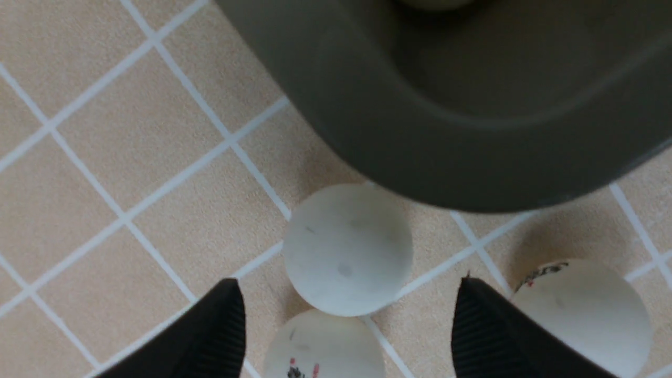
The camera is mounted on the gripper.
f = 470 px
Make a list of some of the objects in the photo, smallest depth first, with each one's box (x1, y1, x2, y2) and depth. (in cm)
1. white ball: [283, 184, 413, 317]; 12.7 cm
2. white ball: [512, 259, 653, 378]; 13.1 cm
3. white ball: [264, 310, 385, 378]; 13.9 cm

